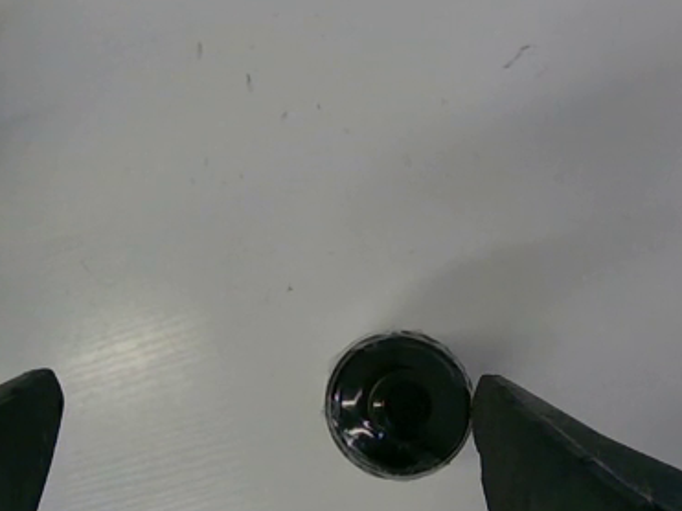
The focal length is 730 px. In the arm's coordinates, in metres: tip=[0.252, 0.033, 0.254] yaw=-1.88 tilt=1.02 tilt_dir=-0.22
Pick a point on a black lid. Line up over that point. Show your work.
Black lid: pixel (397, 390)
Going straight down, the gripper lands at: (328, 394)
Error right in the picture ≈ 0.027 m
Error up in the picture ≈ 0.002 m
Picture right, in the arm's axes = (cos(yaw), sin(yaw)) = (cos(-1.88), sin(-1.88)) = (-0.304, -0.953)
Picture up, in the arm's axes = (-sin(yaw), cos(yaw)) = (0.953, -0.304)
Move = error right × picture right + error up × picture up = 0.027 × (-0.304, -0.953) + 0.002 × (0.953, -0.304) = (-0.006, -0.026) m
Target = tip + move = (0.252, 0.033) + (-0.006, -0.026) = (0.246, 0.007) m
Length of the move = √((-0.006)² + (-0.026)²) = 0.027 m
Lined up already (within 0.02 m)? 0.027 ≥ 0.02, so no
